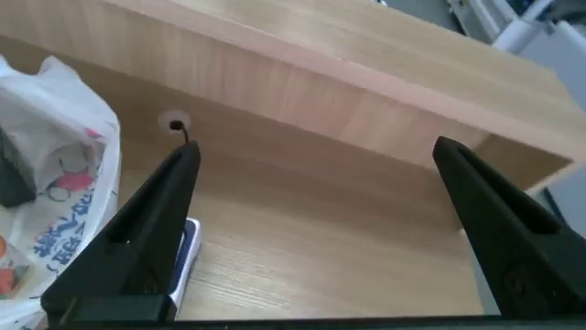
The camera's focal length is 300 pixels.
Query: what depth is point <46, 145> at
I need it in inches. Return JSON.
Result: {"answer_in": 17.6}
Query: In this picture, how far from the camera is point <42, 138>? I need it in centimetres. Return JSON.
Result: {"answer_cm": 44.8}
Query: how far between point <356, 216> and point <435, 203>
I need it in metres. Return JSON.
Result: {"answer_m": 0.184}
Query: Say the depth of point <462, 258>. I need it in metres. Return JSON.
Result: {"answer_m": 0.530}
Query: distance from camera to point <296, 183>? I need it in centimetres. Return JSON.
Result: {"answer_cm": 53.4}
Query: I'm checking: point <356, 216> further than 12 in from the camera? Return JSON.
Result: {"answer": true}
